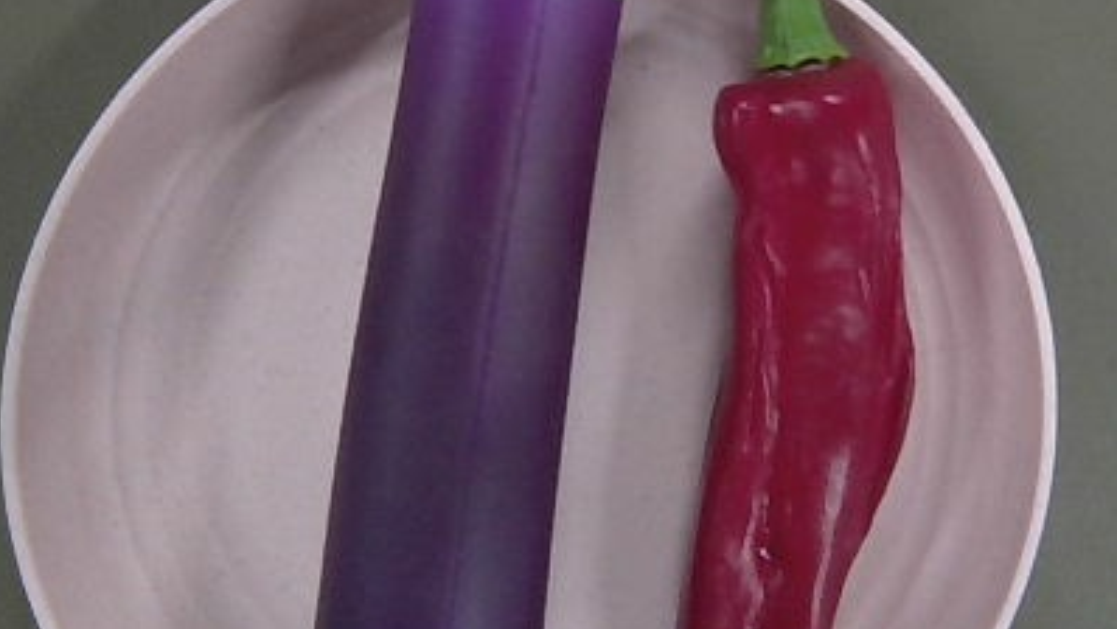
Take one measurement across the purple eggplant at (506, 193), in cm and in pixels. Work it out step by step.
Real size ≈ 3.5 cm
Edges: (386, 178), (587, 204)
Apparent size = sqrt((587 - 386)^2 + (204 - 178)^2) = 203 px
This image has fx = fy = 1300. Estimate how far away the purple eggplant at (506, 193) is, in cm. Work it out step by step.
Distance = focal length * real size / apparent size = 1300 * 3.5 / 203 = 22.4 cm
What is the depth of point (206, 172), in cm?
26.1
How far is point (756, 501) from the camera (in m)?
0.24
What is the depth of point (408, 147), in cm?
22.4
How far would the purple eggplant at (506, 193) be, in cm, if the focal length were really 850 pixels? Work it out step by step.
Distance = focal length * real size / apparent size = 850 * 3.5 / 203 = 14.7 cm
